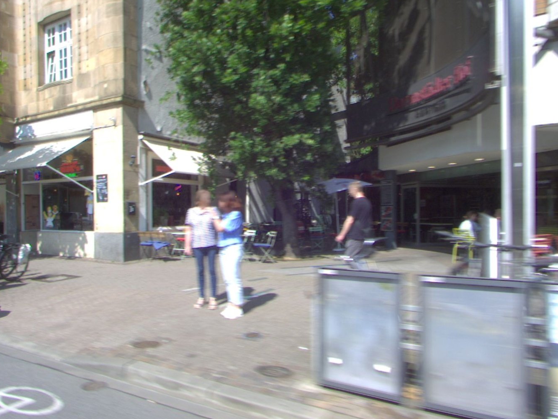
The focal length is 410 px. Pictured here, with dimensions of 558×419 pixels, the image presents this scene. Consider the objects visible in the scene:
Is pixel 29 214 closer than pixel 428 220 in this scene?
Yes

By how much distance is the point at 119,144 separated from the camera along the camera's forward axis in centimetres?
1103

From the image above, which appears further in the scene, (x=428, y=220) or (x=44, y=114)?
(x=428, y=220)

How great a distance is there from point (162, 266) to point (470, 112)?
7827mm

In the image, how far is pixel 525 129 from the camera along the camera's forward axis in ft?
20.1

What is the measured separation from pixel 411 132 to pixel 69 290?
30.5ft

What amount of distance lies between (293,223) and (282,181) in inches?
58.7

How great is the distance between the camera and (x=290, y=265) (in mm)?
10194

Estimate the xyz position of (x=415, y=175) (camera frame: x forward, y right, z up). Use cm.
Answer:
(1507, 488, 118)

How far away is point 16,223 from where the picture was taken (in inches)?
532

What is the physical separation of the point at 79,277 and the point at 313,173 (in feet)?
20.0

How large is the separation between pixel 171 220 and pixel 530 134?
10.3 meters

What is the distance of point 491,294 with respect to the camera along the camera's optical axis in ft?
22.1

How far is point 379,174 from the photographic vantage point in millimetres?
16763

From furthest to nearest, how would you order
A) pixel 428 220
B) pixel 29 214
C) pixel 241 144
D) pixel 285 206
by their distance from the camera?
pixel 428 220 → pixel 29 214 → pixel 285 206 → pixel 241 144

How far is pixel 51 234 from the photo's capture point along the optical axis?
12670 mm

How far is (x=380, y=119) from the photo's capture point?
1195 cm

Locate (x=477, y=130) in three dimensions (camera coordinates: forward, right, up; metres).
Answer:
(10.03, 4.71, 1.79)

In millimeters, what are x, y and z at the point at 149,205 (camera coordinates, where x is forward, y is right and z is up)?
(11807, -3777, 106)

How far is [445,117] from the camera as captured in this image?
9798mm

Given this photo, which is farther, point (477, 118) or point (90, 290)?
point (477, 118)

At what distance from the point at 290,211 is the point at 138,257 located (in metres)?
4.50

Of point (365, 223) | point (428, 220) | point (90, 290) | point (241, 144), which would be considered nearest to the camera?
point (365, 223)
